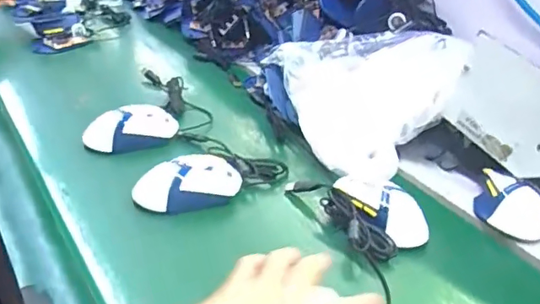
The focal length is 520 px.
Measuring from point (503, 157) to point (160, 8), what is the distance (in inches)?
35.85

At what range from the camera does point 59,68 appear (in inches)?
39.11

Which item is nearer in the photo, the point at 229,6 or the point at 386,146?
the point at 386,146

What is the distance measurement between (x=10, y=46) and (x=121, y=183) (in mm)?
554

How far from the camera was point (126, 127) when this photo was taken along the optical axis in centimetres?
71.1

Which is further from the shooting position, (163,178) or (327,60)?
(327,60)

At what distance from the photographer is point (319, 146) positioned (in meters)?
0.71

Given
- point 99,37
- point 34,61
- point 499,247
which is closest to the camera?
point 499,247

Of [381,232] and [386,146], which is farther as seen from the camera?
[386,146]

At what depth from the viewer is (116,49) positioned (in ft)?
3.63

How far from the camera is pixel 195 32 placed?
110.2 cm

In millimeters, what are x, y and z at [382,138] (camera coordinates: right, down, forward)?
(155, -19, 710)

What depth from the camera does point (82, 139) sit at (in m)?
0.72

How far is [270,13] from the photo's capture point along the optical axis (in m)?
1.00

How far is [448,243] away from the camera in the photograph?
659 mm

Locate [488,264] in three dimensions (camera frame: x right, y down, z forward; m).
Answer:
(0.270, 0.139, 0.638)

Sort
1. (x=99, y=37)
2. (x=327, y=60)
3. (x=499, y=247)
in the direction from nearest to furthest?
(x=499, y=247), (x=327, y=60), (x=99, y=37)

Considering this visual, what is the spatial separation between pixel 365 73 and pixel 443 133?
14.7 centimetres

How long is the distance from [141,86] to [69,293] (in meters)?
0.51

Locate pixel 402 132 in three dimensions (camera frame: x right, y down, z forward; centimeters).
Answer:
(18.0, -2.7, 70.3)

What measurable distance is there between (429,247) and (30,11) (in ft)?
3.39

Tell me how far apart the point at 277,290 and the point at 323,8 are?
0.69m

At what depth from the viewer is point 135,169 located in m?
0.69
